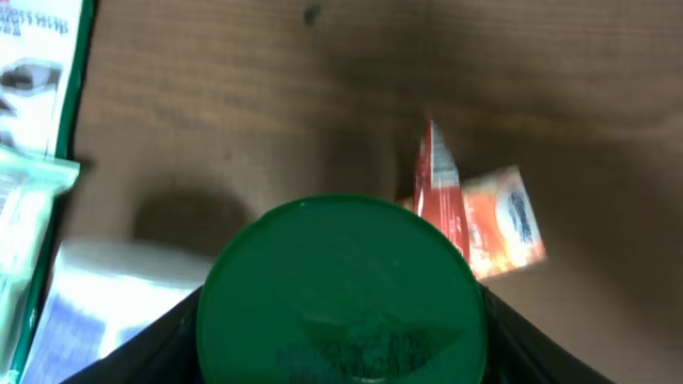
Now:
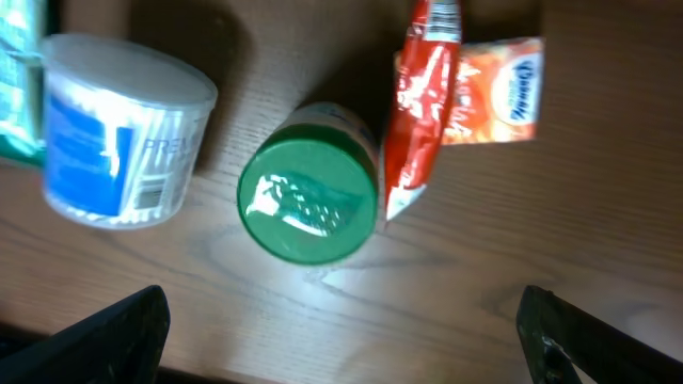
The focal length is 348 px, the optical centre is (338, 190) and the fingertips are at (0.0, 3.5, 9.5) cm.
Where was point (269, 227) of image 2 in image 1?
out of view
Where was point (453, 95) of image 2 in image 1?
[467, 234]
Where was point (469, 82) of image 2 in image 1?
[474, 219]
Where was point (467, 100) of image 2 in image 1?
[478, 236]
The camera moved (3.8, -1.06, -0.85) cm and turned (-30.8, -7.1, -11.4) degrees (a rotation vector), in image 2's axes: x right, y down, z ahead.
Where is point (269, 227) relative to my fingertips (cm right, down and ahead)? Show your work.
In image 1: out of view, so can't triangulate
Depth ≈ 16.1 cm
Right of the camera = (x - centre x) · depth / focal length = (269 - 338) · 16.1 / 348 = -3.2 cm
Down from the camera = (y - centre y) · depth / focal length = (227 - 190) · 16.1 / 348 = 1.7 cm
Offset = (right, down, depth) - fingertips = (-3.2, 1.7, 16.1) - (0.0, 3.5, 9.5) = (-3.2, -1.8, 6.6) cm
Between the fingers? no
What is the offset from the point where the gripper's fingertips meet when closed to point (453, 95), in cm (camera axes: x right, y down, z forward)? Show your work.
In image 1: (467, 234)
Lens distortion: small
Without the rotation = (467, 234) rotated by (30.8, 7.1, 11.4) degrees = (537, 70)
Parallax in x = 537 - 453 = 84 px
Pixels from centre = 537 - 338 = 199 px
Depth = (focal length · move right - pixels from centre · move ahead) / parallax = (348 · 3.8 - 199 · (-0.85)) / 84 = (1322.4 - (-169.15)) / 84 = 1491.55 / 84 = 17.8 cm
Right of the camera = (x - centre x) · depth / focal length = (453 - 338) · 17.8 / 348 = 5.9 cm
Down from the camera = (y - centre y) · depth / focal length = (95 - 190) · 17.8 / 348 = -4.9 cm
Offset = (right, down, depth) - fingertips = (5.9, -4.9, 17.8) - (0.0, 3.5, 9.5) = (5.9, -8.4, 8.3) cm
Between the fingers? no
